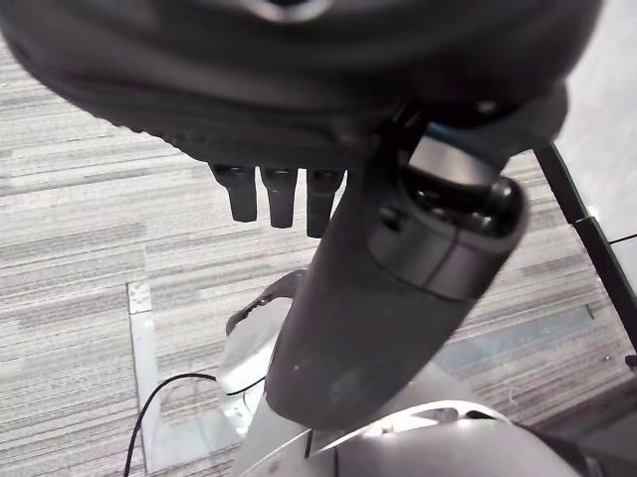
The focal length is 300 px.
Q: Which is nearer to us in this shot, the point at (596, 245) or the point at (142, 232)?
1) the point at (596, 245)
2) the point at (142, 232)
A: 2
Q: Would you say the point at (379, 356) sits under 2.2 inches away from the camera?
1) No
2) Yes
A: 1
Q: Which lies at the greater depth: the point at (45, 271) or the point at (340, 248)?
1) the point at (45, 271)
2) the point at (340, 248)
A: 1
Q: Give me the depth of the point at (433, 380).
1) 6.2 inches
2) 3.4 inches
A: 1
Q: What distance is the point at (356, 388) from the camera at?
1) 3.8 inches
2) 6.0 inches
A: 1
